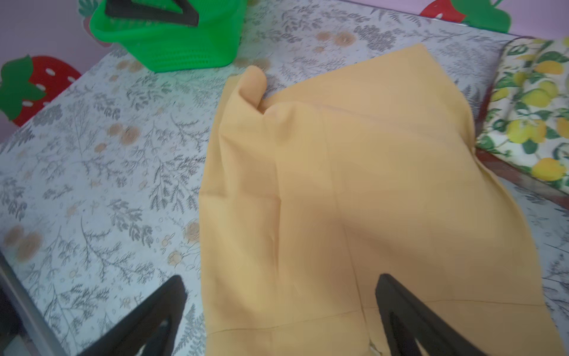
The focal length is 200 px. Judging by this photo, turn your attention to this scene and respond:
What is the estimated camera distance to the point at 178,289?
90mm

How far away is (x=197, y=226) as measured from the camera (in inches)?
10.74

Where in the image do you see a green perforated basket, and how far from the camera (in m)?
(172, 40), 0.351 m

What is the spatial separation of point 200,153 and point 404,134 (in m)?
0.311

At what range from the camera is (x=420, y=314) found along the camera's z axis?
6.8 centimetres

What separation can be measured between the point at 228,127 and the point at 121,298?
0.250 metres

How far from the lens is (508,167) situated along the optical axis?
0.222 meters

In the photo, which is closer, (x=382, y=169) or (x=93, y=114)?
(x=382, y=169)

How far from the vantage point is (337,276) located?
22.7 centimetres

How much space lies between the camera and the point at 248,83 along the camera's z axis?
30.3cm

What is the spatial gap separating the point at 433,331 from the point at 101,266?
0.361 m

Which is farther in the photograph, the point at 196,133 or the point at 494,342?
the point at 196,133

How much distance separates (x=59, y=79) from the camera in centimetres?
46.9

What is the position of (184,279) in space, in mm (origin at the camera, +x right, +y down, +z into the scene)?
(-119, 123, 247)

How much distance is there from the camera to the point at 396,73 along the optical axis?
337 mm

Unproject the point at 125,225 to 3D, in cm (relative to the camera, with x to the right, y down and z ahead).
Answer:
(-22.4, 7.0, 28.7)

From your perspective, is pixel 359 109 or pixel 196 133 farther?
pixel 196 133

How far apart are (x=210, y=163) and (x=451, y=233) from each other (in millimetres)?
327
